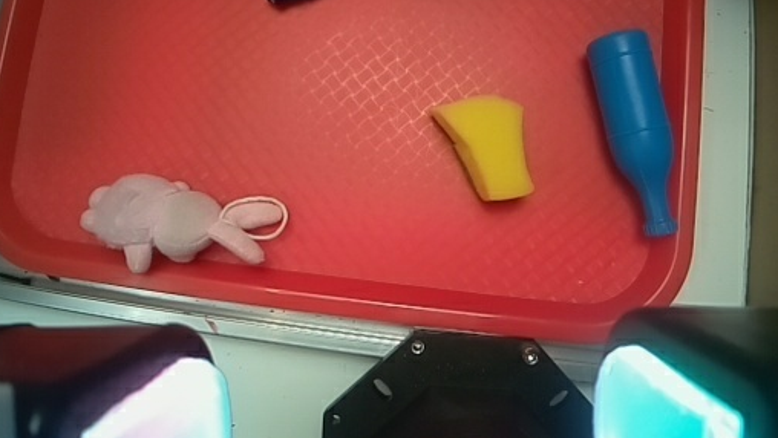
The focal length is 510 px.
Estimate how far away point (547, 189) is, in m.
0.30
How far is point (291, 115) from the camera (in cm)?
31.0
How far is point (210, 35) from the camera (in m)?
0.32
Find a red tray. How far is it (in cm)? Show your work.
Location: (160, 91)
Edge pixels: (2, 15), (699, 96)
Apparent span = sqrt((699 - 2)**2 + (96 - 15)**2) = 702 px
Physical span ~ 43.0 cm
Depth = focal length * physical span / apparent span = 510 * 43.0 / 702 = 31.2 cm
